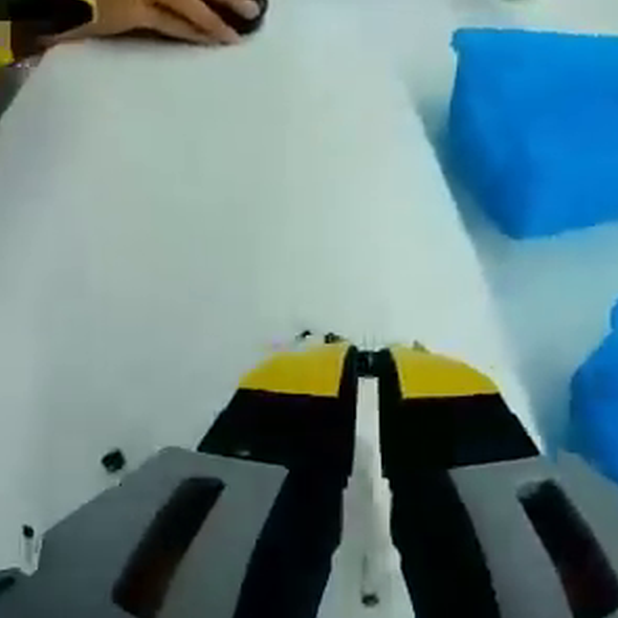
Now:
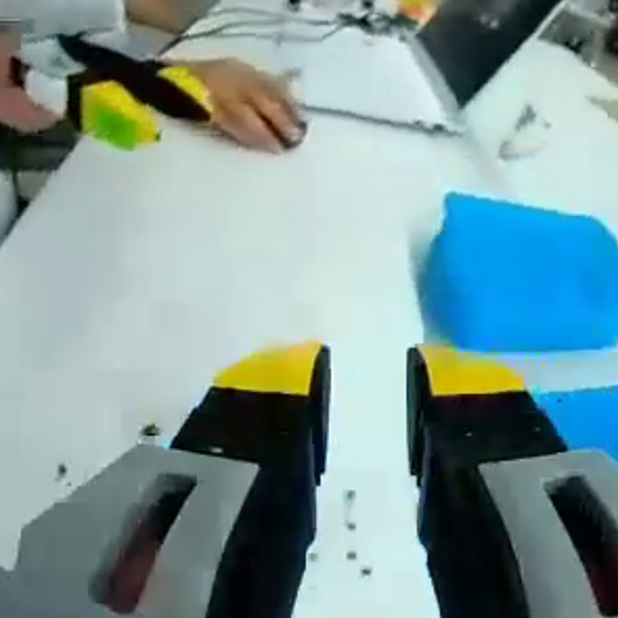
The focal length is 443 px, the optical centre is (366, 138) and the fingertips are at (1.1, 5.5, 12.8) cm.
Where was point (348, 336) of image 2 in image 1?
[363, 240]
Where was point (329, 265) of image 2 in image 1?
[321, 151]
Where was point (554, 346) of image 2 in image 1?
out of view
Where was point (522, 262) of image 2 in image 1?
[567, 99]
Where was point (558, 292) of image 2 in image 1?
out of view
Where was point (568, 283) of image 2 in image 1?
out of view
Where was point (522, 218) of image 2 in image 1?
[552, 47]
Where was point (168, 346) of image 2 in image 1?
[162, 293]
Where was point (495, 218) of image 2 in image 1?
[520, 51]
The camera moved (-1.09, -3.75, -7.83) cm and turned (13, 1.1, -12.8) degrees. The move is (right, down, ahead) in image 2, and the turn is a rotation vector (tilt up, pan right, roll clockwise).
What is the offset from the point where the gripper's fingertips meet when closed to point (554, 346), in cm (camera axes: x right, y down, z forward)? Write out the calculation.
In image 1: out of view, so can't triangulate
Depth by eye ≈ 27.9 cm
Right of the camera ≈ 13.8 cm
Down from the camera ≈ 15.3 cm
From the fingertips = (right, down, depth) - fingertips = (13.8, 15.3, 27.9) - (1.1, 5.5, 12.8) = (12.7, 9.8, 15.1) cm
Between the fingers? no
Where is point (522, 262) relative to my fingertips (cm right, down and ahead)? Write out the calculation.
In image 1: (567, 99)
Lens distortion: large, but it has little effect on this depth
Without the rotation = (567, 99) rotated by (-13, -1.1, 12.8) degrees = (553, 244)
Shift in x = 553 - 522 = 31 px
Pixels from centre = 553 - 366 = 187 px
Depth = (focal length × move right - pixels from centre × move ahead) / shift = (443 × (-1.09) - 187 × (-7.83)) / 31 = (-482.87 - (-1464.21)) / 31 = 981.34 / 31 = 31.7 cm
Right of the camera ≈ 12.0 cm
Down from the camera ≈ 9.6 cm
From the fingertips = (right, down, depth) - fingertips = (12.0, 9.6, 31.7) - (1.1, 5.5, 12.8) = (10.9, 4.1, 18.9) cm
Between the fingers? no
